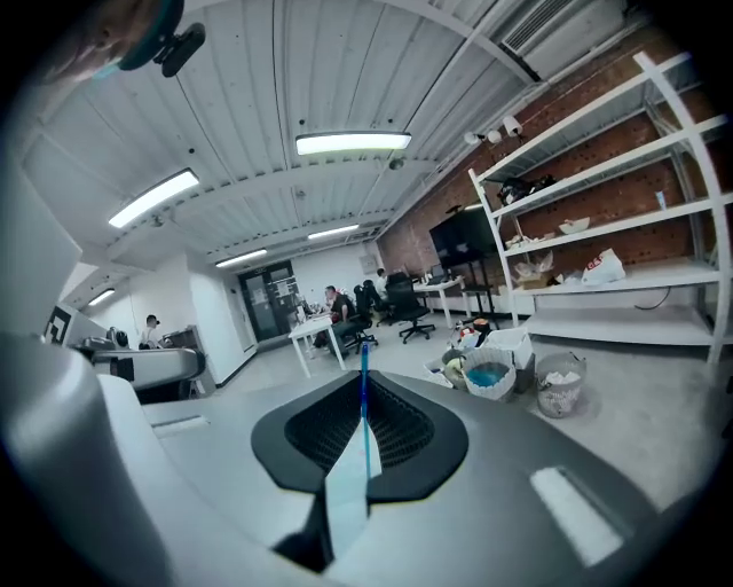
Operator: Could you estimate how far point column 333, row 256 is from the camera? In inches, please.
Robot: 197.7 in
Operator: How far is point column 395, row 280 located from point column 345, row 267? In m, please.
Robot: 2.339 m
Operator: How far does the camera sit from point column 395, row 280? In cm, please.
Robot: 311.3 cm
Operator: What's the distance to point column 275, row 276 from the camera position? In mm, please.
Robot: 4719 mm
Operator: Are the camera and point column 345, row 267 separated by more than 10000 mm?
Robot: No
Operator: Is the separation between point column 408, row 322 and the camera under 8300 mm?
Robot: Yes
